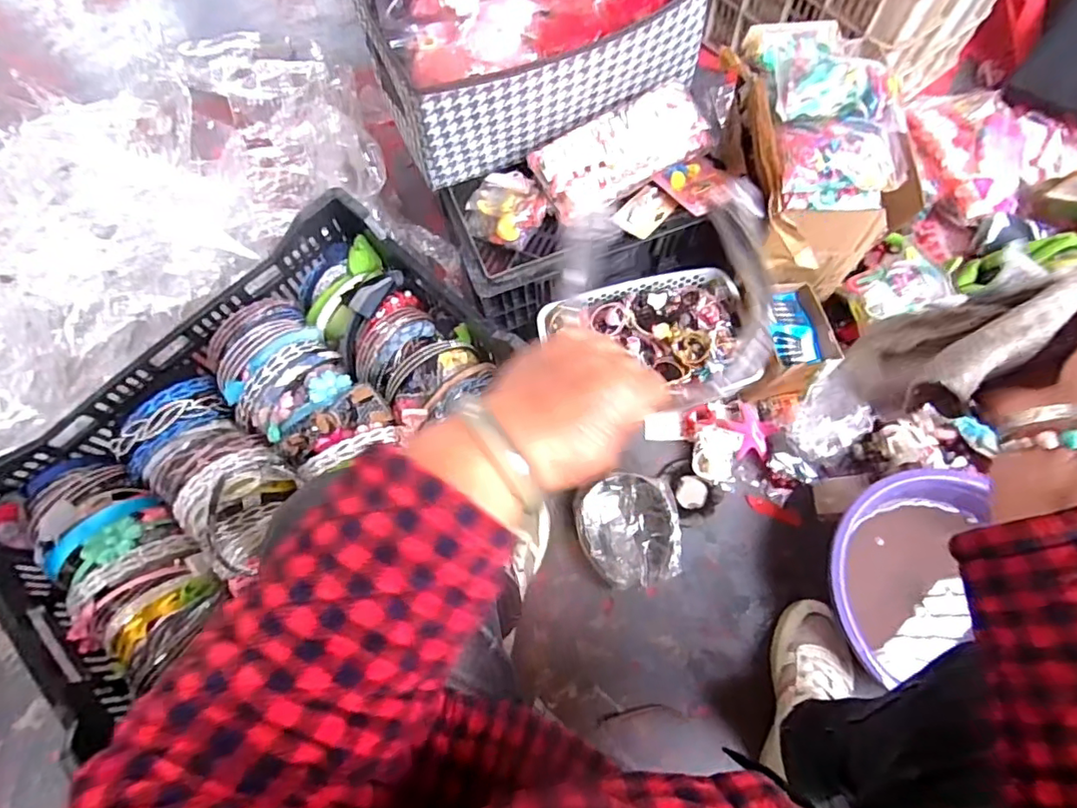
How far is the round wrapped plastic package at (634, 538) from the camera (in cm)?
78.1
